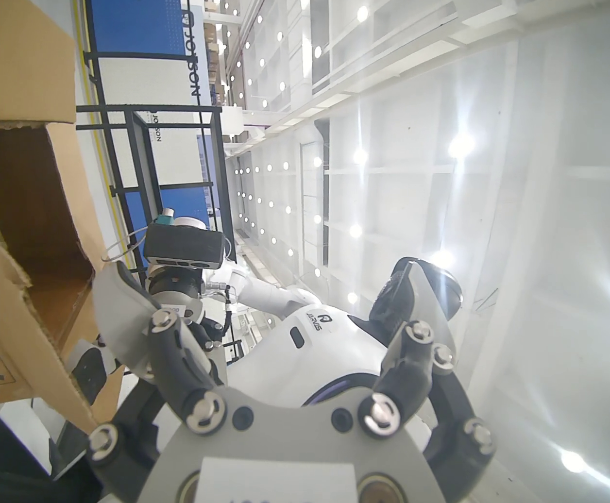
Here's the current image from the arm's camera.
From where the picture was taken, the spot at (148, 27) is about 2.14m away.
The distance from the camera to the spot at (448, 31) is 3.32m.
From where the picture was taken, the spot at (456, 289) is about 0.59m away.
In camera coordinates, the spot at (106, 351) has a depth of 0.19m.
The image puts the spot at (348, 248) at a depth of 6.11m.
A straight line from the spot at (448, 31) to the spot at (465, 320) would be 4.86m long.
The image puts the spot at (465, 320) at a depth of 4.50m.
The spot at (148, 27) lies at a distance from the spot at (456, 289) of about 3.47m.
